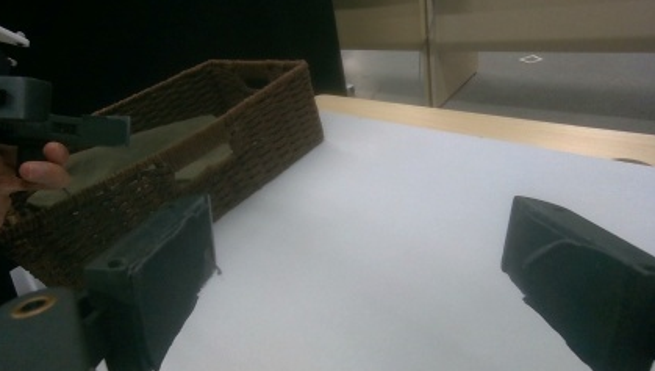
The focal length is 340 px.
From where this photo was taken, how far away is point (554, 244)? A rough figure will do. Answer: 7 cm
In the actual world, point (594, 140) is how far from point (204, 238)? A rough figure will do. Answer: 50 cm
Of the two, point (651, 219) and point (504, 127), which is closest to the camera? Answer: Point (651, 219)
What's the distance to point (204, 238) from the camera position? A rough figure will do. Answer: 8 cm
